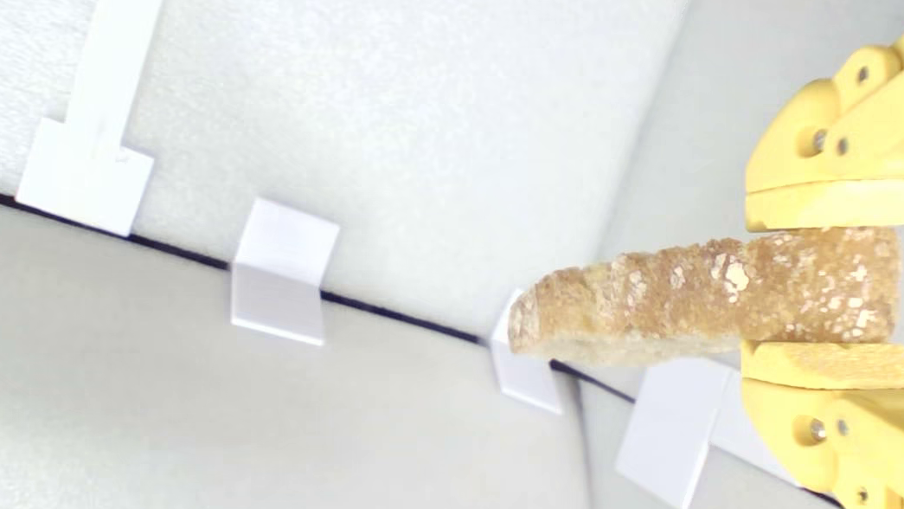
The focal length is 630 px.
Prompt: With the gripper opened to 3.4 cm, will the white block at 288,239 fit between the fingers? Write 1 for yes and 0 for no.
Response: 0

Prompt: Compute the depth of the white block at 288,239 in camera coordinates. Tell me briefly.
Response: 51.3 cm or so.

